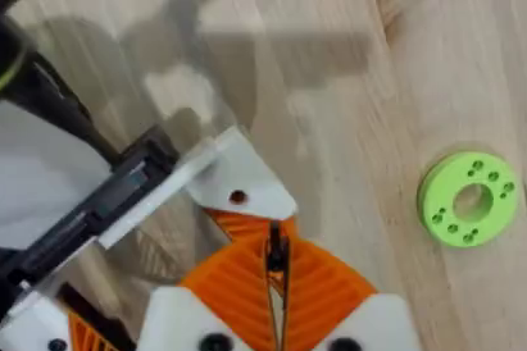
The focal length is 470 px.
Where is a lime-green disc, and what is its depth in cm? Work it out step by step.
Location: (469, 171)
Endpoints: (433, 234), (504, 162)
Apparent size = sqrt((504 - 433)^2 + (234 - 162)^2) = 101 px
Real size ≈ 8.7 cm
Distance from the camera = focal length * real size / apparent size = 470 * 8.7 / 101 = 40.5 cm
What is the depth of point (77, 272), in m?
0.44
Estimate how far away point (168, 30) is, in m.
0.37
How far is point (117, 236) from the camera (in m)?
0.22
